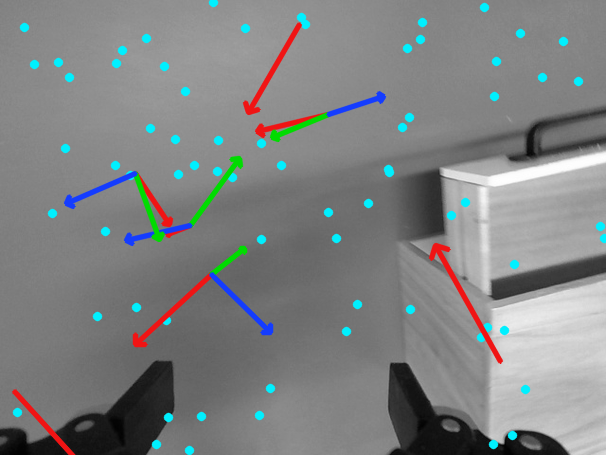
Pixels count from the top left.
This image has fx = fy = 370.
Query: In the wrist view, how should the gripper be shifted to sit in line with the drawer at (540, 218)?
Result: 25.8 cm right / 5.6 cm up
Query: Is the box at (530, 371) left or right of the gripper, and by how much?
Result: 23.9 cm right
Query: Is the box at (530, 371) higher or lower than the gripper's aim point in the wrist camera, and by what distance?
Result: 9.7 cm down
